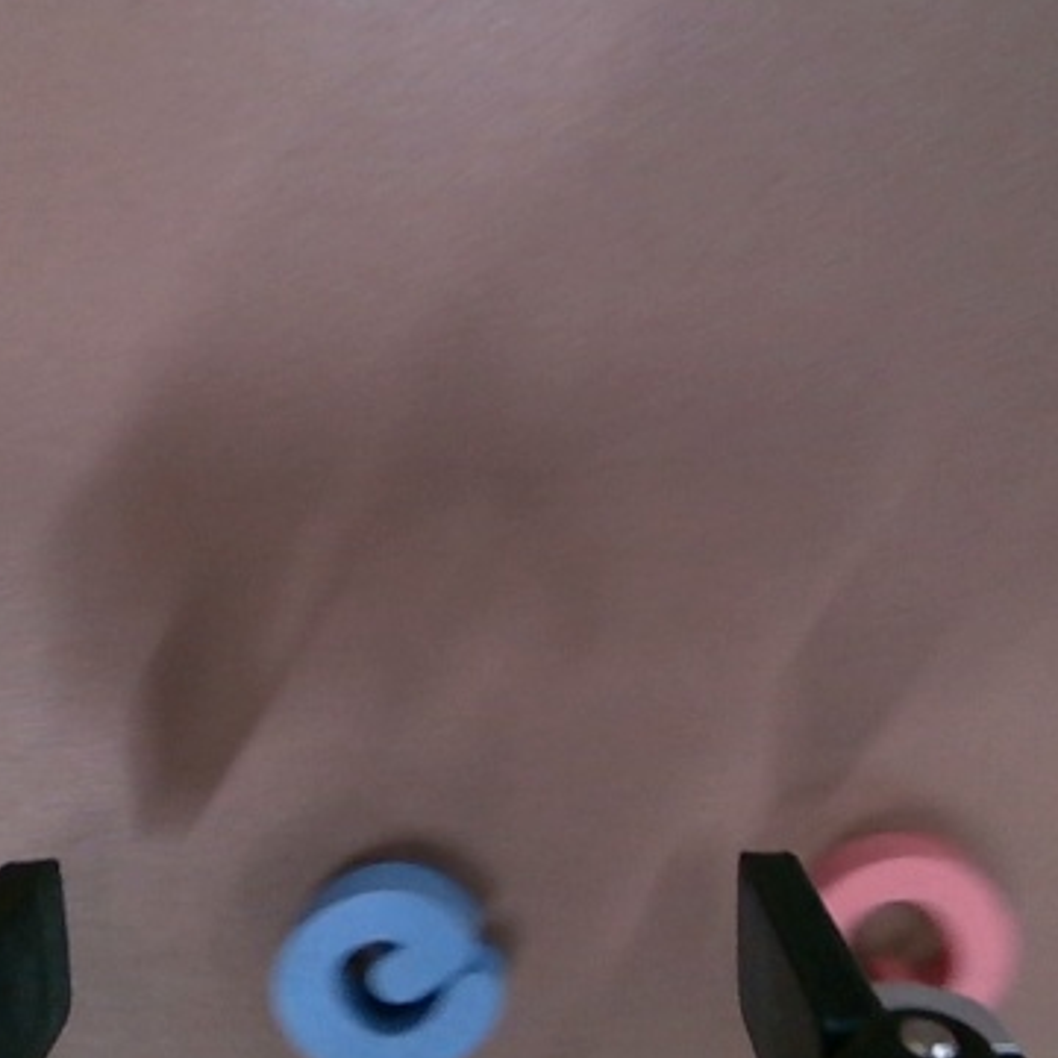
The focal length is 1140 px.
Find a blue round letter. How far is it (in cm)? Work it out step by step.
Location: (389, 974)
Endpoints: (305, 911), (480, 1046)
Size in the image = sqrt((480 - 305)^2 + (1046 - 911)^2) = 221 px
Actual size: about 3.3 cm
Depth = focal length * actual size / size in the image = 1140 * 3.3 / 221 = 17.0 cm
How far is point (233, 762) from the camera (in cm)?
16.7
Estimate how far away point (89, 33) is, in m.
0.15
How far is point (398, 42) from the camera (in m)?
0.15
